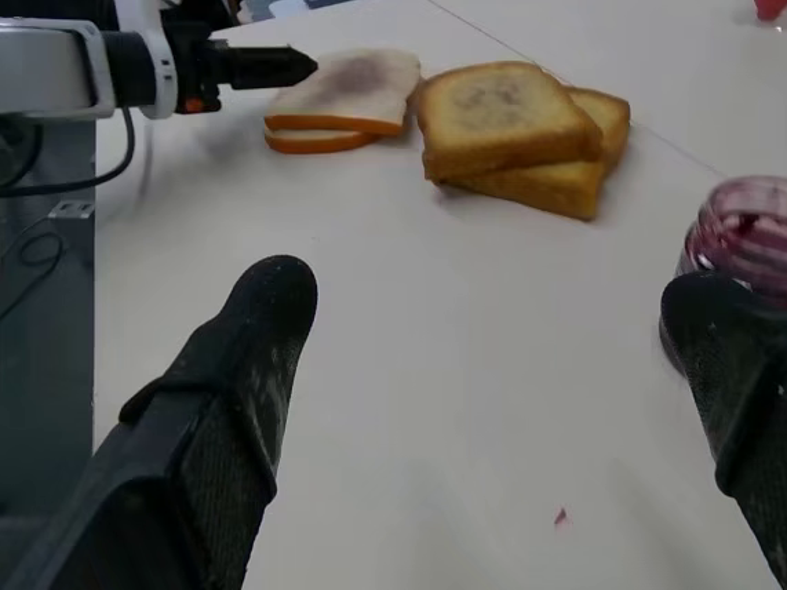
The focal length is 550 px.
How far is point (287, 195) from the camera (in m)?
0.372
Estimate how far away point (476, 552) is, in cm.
19.5
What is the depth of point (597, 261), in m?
0.305
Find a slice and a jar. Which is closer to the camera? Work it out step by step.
Slice: at (491, 117), depth: about 35.7 cm
Jar: at (769, 232), depth: about 21.8 cm
Comparison: 21.8 < 35.7
Closer to the camera: jar
